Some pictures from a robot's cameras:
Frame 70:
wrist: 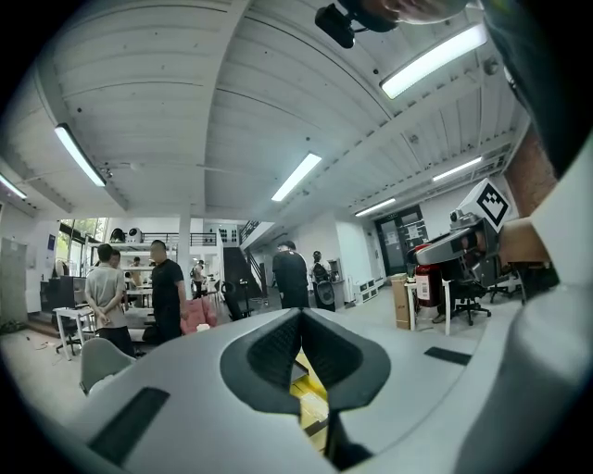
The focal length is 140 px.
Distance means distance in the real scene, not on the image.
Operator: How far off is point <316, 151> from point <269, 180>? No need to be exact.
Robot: Approximately 1.1 m.
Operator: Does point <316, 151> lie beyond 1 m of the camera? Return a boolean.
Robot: True
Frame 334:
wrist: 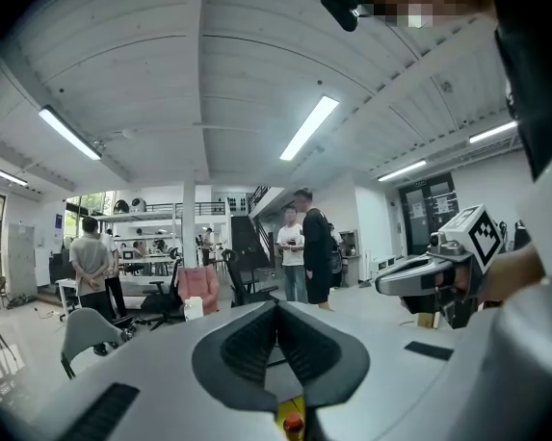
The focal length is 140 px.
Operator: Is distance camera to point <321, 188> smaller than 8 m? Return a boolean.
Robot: True
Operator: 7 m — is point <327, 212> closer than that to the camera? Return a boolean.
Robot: True
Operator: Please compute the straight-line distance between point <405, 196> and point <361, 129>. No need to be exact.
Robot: Approximately 3.7 m.
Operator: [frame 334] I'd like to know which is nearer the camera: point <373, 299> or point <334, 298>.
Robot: Point <373, 299>.
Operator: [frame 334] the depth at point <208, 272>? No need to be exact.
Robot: Approximately 2.4 m.
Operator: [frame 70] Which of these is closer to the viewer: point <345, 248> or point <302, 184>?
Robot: Point <302, 184>.
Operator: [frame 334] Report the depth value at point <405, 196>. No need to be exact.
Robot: Approximately 4.0 m.
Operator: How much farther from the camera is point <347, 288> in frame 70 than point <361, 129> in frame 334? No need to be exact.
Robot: 1.6 m.
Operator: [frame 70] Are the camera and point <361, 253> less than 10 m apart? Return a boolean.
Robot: True
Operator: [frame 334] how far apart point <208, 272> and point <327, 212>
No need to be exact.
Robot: Approximately 3.4 m.
